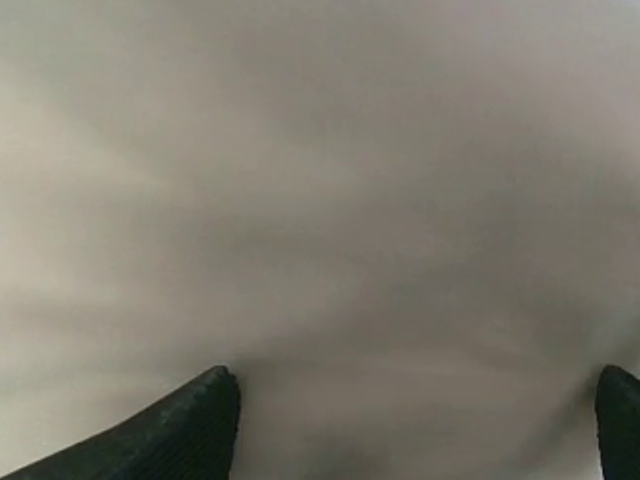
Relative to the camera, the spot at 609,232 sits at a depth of 13.6 centimeters.
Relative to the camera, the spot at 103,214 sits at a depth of 15.0 centimeters.
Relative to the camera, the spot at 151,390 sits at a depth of 15.9 centimeters.
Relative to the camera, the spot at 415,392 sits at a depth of 15.4 centimeters.
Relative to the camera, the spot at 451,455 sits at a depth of 15.6 centimeters.
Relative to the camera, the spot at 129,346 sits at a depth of 15.7 centimeters.
